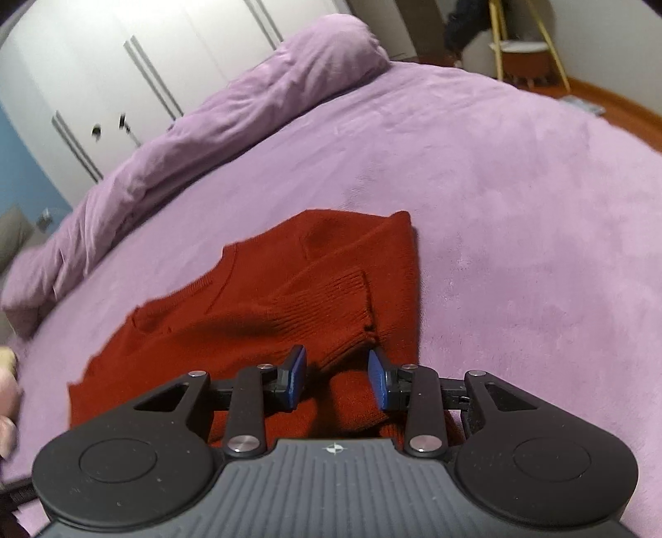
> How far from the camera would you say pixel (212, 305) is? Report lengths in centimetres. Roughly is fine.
The depth is 28 cm.
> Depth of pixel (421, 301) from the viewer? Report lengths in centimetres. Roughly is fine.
19 cm from the camera.
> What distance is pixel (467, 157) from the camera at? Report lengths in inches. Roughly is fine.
It's about 10 in away.
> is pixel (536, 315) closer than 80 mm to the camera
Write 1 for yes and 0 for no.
0
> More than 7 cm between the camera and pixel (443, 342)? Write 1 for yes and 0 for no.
1
